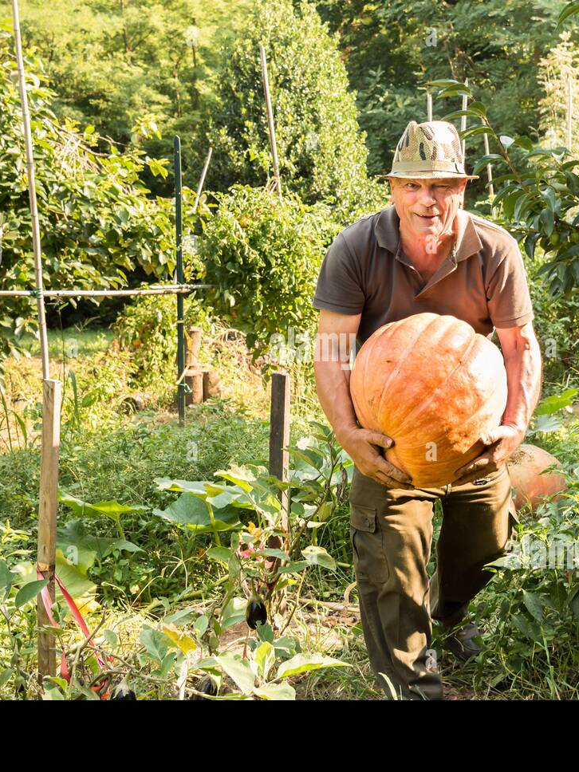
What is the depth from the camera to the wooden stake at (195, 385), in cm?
695.7
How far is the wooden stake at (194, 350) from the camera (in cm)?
732.0
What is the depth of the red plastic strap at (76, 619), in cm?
256.1
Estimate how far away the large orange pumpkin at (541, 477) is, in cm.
407.8
